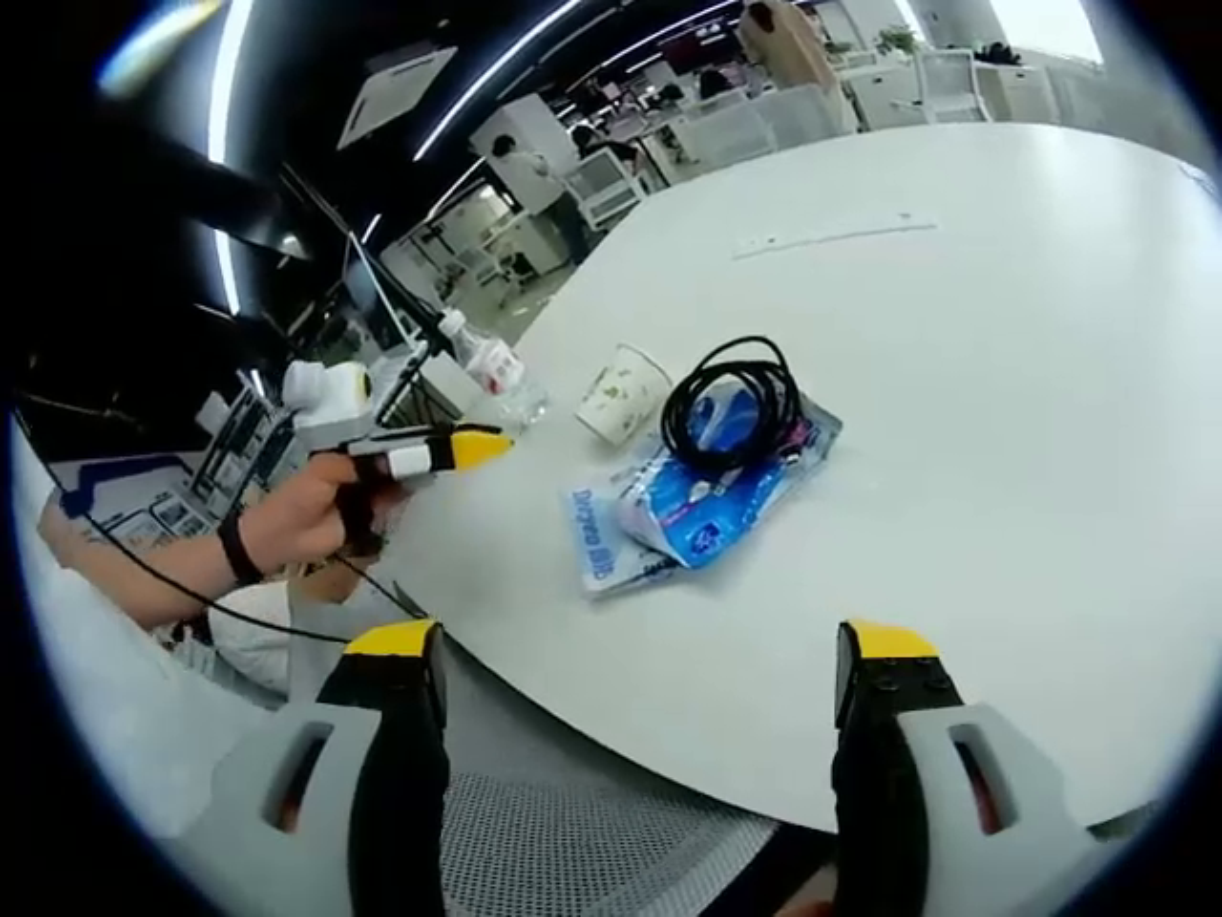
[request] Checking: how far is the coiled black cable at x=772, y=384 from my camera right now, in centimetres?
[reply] 27.3
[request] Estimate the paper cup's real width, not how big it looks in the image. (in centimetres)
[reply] 5.7
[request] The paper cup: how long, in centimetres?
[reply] 8.4
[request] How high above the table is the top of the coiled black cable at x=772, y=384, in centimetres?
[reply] 4.3
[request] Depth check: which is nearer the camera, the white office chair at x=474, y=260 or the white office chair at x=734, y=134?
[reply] white office chair at x=734, y=134
